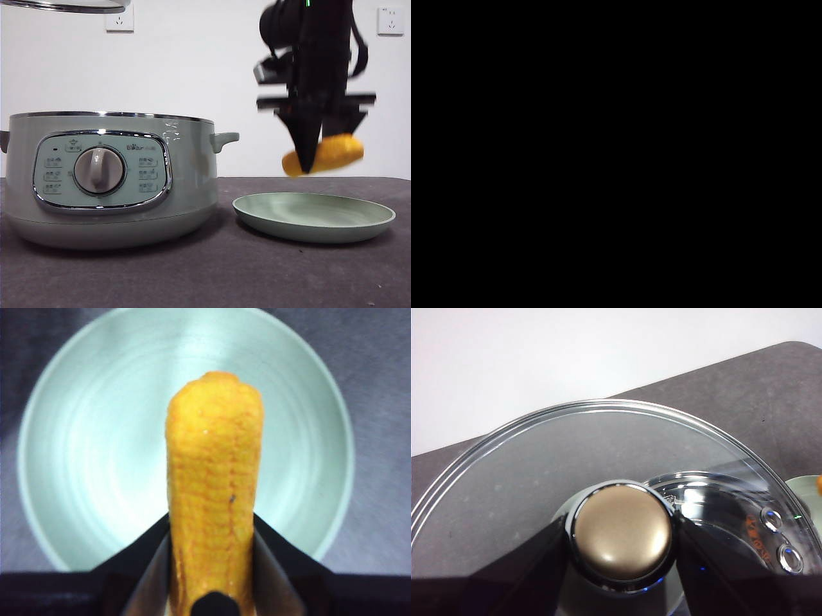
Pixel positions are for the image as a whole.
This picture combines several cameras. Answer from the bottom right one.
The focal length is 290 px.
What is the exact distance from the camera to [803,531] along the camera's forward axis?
6.76 inches

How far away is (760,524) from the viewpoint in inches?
6.91

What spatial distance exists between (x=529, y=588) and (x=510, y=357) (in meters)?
0.669

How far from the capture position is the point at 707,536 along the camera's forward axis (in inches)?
4.09

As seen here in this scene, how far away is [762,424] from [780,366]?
29.5cm

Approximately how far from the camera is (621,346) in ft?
2.424

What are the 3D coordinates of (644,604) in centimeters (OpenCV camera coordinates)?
(0.9, 5.8, 11.9)

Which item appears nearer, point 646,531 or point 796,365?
point 646,531

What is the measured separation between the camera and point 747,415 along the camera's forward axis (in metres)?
0.695

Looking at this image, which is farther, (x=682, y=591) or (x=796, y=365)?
(x=796, y=365)

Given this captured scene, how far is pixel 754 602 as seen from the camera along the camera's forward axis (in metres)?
0.066

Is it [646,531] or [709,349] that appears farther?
[709,349]

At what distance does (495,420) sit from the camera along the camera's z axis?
731 mm

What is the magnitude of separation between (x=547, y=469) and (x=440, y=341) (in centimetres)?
54.0

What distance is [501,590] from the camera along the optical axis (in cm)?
7.0

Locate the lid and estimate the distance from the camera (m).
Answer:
(508, 475), 0.214 m

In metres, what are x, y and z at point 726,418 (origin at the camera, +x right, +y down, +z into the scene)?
(0.251, -0.106, 0.698)

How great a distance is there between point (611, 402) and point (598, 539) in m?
0.126
